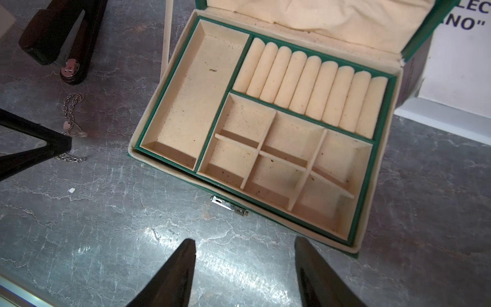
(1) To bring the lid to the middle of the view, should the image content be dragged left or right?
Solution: Left
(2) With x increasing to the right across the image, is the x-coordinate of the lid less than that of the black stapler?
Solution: No
